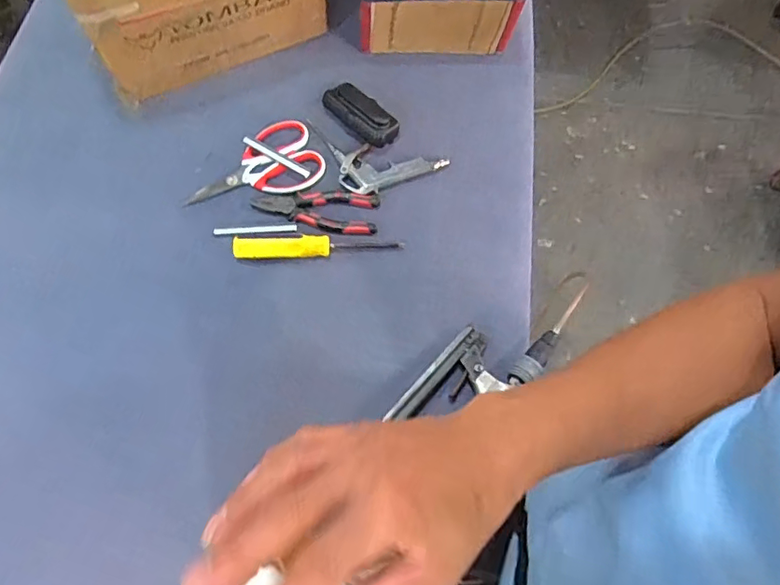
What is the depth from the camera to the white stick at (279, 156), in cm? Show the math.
Opposite edges: (243, 138), (309, 175)
Real size across the view ≈ 9.8 cm
Apparent size = √((309 − 243)² + (175 − 138)²) = 76 px
Focal length ≈ 540 px
Depth = focal length × real size / apparent size = 540 × 9.8 / 76 = 69.6 cm
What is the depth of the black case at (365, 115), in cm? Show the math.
Opposite edges: (328, 88), (391, 144)
Real size across the view ≈ 11.1 cm
Apparent size = √((391 − 328)² + (144 − 88)²) = 84 px
Depth = focal length × real size / apparent size = 540 × 11.1 / 84 = 71.4 cm
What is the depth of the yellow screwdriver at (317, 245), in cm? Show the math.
Opposite edges: (232, 251), (401, 242)
Real size across the view ≈ 20.3 cm
Apparent size = √((401 − 232)² + (251 − 242)²) = 169 px
Depth = focal length × real size / apparent size = 540 × 20.3 / 169 = 64.9 cm
